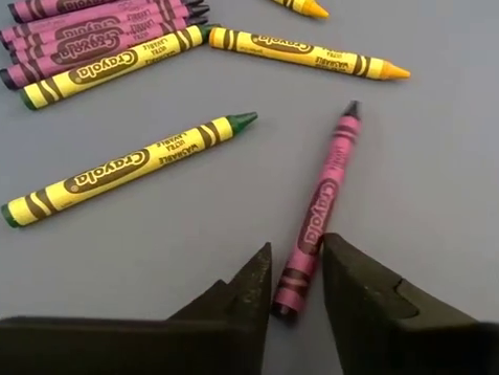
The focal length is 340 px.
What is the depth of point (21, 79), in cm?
13.7
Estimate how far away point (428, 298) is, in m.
0.06
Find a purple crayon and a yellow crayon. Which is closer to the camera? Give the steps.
Purple crayon: at (301, 262), depth ≈ 10.5 cm
Yellow crayon: at (41, 93), depth ≈ 13.2 cm
Compare the depths: 10.5 < 13.2
Closer: purple crayon
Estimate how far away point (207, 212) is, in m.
0.12
